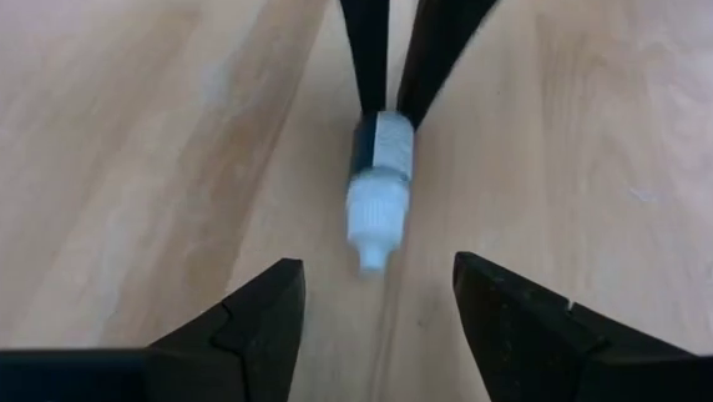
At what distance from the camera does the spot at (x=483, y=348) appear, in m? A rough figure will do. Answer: Roughly 0.09 m from the viewpoint.
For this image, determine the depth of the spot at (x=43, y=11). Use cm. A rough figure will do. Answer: Close to 15 cm.
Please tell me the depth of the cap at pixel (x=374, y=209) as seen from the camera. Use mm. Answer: Depth: 111 mm.
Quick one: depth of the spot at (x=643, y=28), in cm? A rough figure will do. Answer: Roughly 20 cm from the viewpoint.
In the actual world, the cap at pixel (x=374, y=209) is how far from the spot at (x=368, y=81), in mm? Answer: 40 mm
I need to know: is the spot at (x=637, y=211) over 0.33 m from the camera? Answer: Nope
